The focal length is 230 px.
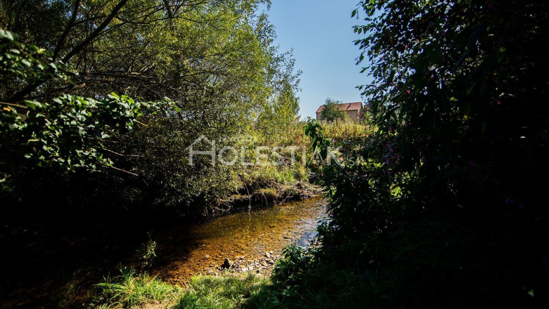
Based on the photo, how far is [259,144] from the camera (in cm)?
772

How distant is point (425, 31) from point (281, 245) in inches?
217

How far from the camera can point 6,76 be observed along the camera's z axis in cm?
161

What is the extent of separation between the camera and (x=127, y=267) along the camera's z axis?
198 inches

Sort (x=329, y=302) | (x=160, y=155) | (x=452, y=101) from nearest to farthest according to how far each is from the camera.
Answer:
(x=452, y=101) → (x=329, y=302) → (x=160, y=155)

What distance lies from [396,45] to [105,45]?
5304mm

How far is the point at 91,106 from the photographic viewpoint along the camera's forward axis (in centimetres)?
190

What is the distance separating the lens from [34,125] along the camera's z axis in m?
1.67

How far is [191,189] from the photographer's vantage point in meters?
6.16

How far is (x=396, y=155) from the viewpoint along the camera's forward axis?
2166 mm

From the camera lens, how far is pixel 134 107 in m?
2.12

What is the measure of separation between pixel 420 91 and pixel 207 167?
529cm

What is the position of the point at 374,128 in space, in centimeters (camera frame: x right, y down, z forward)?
(150, -40, 341)

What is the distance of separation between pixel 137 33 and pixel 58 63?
129 inches

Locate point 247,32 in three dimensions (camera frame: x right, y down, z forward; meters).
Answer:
(-0.68, -3.02, 5.62)

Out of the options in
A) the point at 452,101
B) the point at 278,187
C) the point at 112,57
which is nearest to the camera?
the point at 452,101

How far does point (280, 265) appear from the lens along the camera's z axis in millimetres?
3611

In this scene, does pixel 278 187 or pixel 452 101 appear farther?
pixel 278 187

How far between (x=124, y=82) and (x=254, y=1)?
312 cm

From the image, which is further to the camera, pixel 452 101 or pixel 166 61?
pixel 166 61

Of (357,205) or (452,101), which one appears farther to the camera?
(357,205)

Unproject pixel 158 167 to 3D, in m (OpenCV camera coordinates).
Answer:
(-2.85, 0.31, 5.55)

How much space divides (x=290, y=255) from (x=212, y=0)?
501 cm
